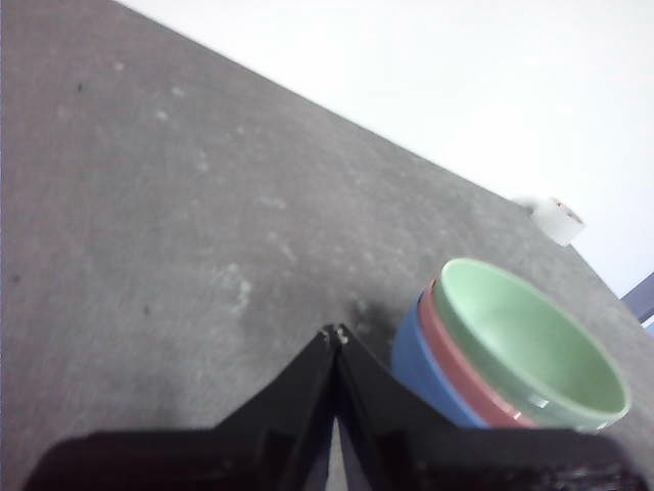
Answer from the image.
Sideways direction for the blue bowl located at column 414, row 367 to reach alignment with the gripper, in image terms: left.
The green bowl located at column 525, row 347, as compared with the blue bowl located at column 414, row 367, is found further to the right in the image.
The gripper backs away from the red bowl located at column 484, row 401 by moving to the left.
